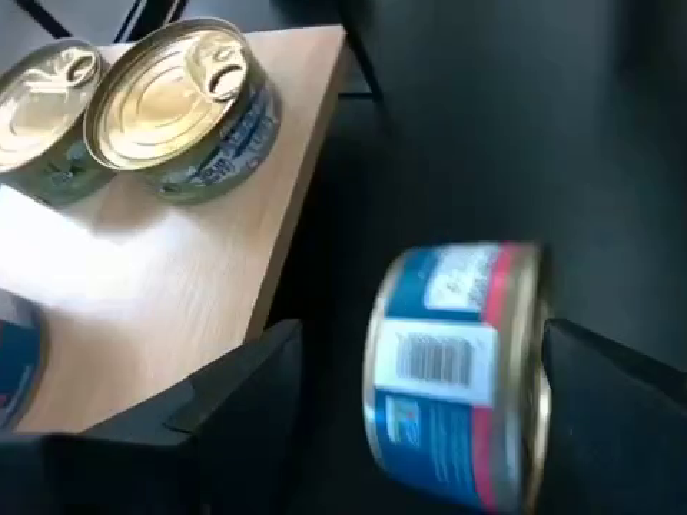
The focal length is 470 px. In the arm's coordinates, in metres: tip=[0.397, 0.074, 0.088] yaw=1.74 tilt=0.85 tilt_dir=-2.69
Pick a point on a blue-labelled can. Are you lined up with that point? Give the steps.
Blue-labelled can: pixel (458, 398)
Spot straight below the gripper: (443, 357)
Offset right in the picture ≈ 0.002 m
Offset up in the picture ≈ -0.011 m
Picture right, in the arm's axes = (cos(yaw), sin(yaw)) = (cos(1.74), sin(1.74)) = (-0.168, 0.986)
Picture up, in the arm's axes = (-sin(yaw), cos(yaw)) = (-0.986, -0.168)
Move = offset right × picture right + offset up × picture up = 0.002 × (-0.168, 0.986) + (-0.011) × (-0.986, -0.168) = (0.011, 0.004) m
New position = tip + move = (0.397, 0.074) + (0.011, 0.004) = (0.408, 0.078) m
Length of the move = √(0.011² + 0.004²) = 0.012 m
Lined up (within 0.02 m)? 0.012 < 0.02, so yes
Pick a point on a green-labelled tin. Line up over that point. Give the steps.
Green-labelled tin: pixel (26, 149)
Spot straight below the gripper: (443, 357)
Offset right in the picture ≈ -0.197 m
Offset up in the picture ≈ 0.116 m
Picture right, in the arm's axes = (cos(yaw), sin(yaw)) = (cos(1.74), sin(1.74)) = (-0.168, 0.986)
Picture up, in the arm's axes = (-sin(yaw), cos(yaw)) = (-0.986, -0.168)
Move = offset right × picture right + offset up × picture up = -0.197 × (-0.168, 0.986) + 0.116 × (-0.986, -0.168) = (-0.081, -0.214) m
New position = tip + move = (0.397, 0.074) + (-0.081, -0.214) = (0.316, -0.140) m
Length of the move = √((-0.081)² + (-0.214)²) = 0.229 m
Lined up before the move (within 0.02 m)? 0.229 ≥ 0.02, so no
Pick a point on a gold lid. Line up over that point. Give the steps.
Gold lid: pixel (172, 86)
Spot straight below the gripper: (443, 357)
Offset right in the picture ≈ -0.114 m
Offset up in the picture ≈ 0.129 m
Picture right, in the arm's axes = (cos(yaw), sin(yaw)) = (cos(1.74), sin(1.74)) = (-0.168, 0.986)
Picture up, in the arm's axes = (-sin(yaw), cos(yaw)) = (-0.986, -0.168)
Move = offset right × picture right + offset up × picture up = -0.114 × (-0.168, 0.986) + 0.129 × (-0.986, -0.168) = (-0.108, -0.134) m
New position = tip + move = (0.397, 0.074) + (-0.108, -0.134) = (0.289, -0.060) m
Length of the move = √((-0.108)² + (-0.134)²) = 0.172 m
Lined up before the move (within 0.02 m)? 0.172 ≥ 0.02, so no
